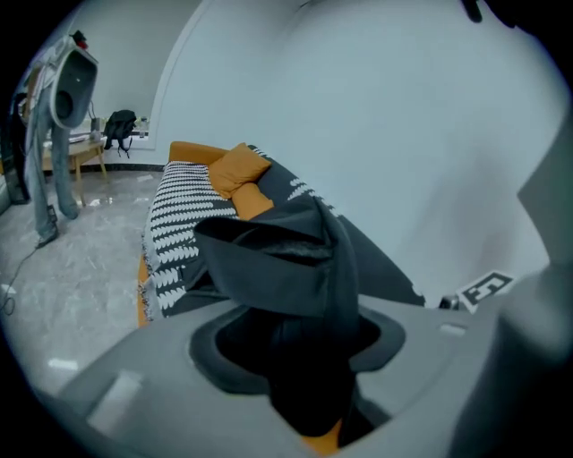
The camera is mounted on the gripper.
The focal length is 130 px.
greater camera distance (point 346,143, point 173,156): point 173,156
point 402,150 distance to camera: 35.3 cm
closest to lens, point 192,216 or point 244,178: point 192,216
